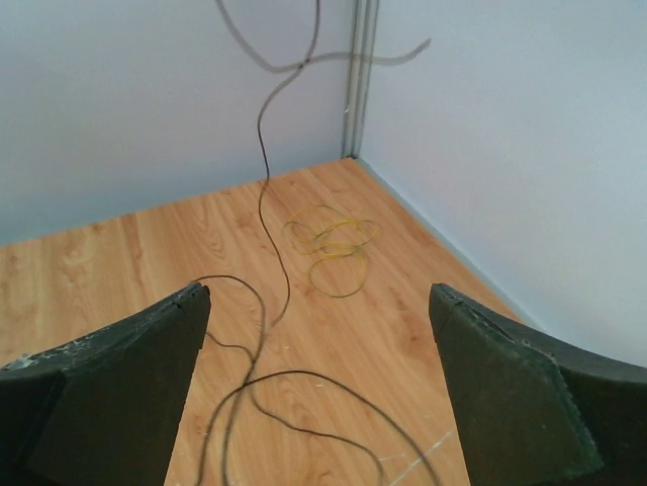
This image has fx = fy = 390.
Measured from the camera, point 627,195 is forty centimetres away.
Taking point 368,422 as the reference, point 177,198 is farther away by thirty-two centimetres.
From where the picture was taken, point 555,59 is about forty-three centimetres away.
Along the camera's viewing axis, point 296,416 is forty-three centimetres out.
